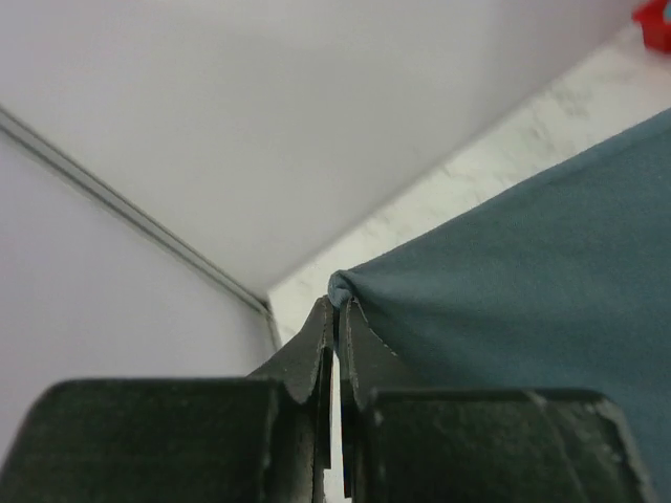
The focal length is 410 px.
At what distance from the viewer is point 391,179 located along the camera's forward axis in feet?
2.888

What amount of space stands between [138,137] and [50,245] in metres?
0.230

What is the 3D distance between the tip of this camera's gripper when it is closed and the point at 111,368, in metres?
0.468

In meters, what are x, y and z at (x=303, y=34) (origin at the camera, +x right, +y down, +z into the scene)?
(-0.061, -0.351, 0.653)

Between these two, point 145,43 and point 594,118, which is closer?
point 145,43

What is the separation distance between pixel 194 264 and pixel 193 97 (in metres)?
0.328

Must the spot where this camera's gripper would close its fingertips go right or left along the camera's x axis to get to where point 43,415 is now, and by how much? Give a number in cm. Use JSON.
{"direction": "left", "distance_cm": 2.2}

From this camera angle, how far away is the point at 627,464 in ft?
0.098

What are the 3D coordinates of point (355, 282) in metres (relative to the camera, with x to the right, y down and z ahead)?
(0.005, 0.010, 0.144)

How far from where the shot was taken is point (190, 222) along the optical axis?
2.612 ft

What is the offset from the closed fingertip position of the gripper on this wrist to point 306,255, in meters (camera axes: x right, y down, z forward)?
(-0.078, -0.014, 0.787)

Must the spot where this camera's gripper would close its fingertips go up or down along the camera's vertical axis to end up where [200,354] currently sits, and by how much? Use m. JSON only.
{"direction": "down", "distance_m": 0.150}

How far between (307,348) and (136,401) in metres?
0.062

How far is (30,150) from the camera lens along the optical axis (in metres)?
0.616

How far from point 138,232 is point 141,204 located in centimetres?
5.0

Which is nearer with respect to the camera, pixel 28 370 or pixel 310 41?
pixel 28 370

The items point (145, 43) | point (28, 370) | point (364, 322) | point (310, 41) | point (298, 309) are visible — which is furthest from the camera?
point (298, 309)

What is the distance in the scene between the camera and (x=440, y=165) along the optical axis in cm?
89.3

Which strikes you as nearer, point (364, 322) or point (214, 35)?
point (364, 322)

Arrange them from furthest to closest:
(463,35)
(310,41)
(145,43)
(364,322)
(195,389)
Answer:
(463,35)
(310,41)
(145,43)
(364,322)
(195,389)

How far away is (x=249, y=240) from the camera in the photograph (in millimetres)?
863

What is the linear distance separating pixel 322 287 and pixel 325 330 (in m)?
0.773

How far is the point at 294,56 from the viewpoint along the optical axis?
670 millimetres

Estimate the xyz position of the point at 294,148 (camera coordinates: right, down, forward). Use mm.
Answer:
(-89, -196, 768)

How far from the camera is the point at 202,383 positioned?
1.33 inches

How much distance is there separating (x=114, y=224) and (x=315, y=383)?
72.9cm

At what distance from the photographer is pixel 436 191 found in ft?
2.816
